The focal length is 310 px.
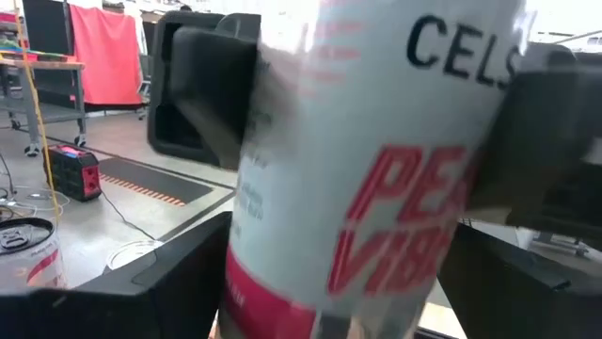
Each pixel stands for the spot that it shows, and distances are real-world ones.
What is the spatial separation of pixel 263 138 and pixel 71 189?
3.144 meters

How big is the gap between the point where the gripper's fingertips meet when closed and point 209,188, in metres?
3.167

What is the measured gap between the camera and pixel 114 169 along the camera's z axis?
3.215m

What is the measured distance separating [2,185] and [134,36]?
3.343m

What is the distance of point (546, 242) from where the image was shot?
288.4cm

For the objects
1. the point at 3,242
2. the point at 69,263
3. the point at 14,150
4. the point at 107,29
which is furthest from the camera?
the point at 107,29

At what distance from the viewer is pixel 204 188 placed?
3104 millimetres

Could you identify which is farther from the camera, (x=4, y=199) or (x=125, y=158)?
(x=125, y=158)

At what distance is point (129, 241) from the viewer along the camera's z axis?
2.154 m

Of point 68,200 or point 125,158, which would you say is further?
point 125,158

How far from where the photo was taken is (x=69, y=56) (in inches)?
157.34

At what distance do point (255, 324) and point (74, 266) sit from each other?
233.7 cm

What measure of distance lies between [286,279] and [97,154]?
13.935ft

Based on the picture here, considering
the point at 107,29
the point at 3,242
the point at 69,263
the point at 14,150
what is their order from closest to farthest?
the point at 3,242 < the point at 69,263 < the point at 14,150 < the point at 107,29

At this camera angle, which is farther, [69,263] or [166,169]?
[166,169]

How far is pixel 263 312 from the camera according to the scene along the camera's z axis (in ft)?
0.221

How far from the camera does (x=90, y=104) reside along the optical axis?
483.8 cm

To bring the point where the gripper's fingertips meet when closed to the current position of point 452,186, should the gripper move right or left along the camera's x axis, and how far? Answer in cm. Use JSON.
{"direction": "right", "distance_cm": 2.1}

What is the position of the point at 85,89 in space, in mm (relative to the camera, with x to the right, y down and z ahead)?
(-3342, -1259, 4611)

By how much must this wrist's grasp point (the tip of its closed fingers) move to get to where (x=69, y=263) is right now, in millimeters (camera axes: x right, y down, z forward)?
(-1466, 545, 1761)

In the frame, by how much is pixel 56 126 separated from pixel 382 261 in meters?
5.185

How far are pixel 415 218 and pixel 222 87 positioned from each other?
0.049 m

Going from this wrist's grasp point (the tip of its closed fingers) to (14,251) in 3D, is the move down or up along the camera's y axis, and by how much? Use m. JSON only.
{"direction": "down", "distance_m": 0.043}

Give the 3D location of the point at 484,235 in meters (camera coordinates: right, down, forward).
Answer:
(0.050, 0.017, 0.083)

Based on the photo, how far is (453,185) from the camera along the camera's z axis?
0.209 feet

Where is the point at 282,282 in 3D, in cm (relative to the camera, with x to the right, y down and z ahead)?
(-0.4, 2.3, 6.3)

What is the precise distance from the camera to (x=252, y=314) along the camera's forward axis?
7.0 cm
